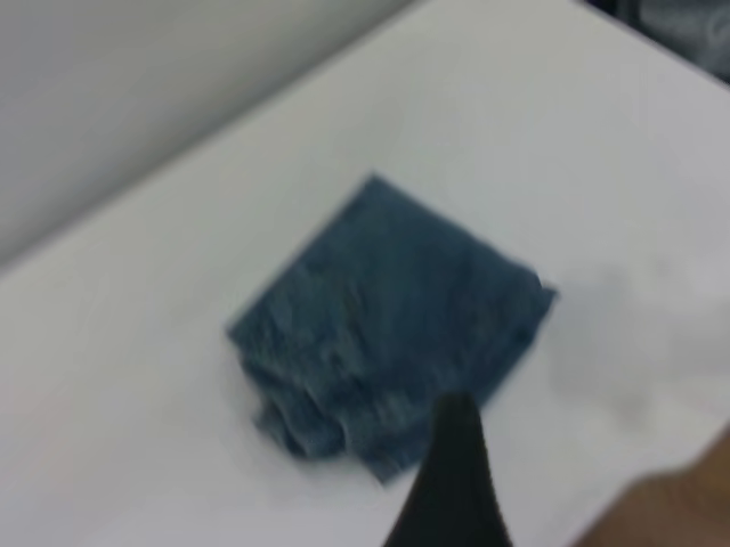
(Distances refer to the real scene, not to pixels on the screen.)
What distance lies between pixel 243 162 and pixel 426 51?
24.3cm

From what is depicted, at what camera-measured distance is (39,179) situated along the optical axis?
672 millimetres

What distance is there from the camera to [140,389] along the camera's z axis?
595 millimetres

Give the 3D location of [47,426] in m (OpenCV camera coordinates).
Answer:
(-0.266, 0.120, 0.578)

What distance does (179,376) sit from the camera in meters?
0.600

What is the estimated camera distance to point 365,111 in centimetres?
74.5

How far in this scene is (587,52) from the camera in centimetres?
77.5

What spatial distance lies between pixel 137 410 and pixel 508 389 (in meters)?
0.308

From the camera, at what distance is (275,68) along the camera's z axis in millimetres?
772

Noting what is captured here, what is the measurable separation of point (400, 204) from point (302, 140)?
0.138 metres

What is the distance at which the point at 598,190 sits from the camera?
0.679 metres

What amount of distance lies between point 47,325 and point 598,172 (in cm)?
53.6

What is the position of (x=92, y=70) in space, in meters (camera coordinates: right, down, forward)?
(-0.249, -0.187, 0.627)

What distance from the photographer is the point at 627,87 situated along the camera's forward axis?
2.450 ft

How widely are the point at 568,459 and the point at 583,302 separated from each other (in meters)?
0.143

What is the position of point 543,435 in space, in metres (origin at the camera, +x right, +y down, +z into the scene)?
(0.136, 0.124, 0.560)

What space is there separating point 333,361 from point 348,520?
4.93 inches

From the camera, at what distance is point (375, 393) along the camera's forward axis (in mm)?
571
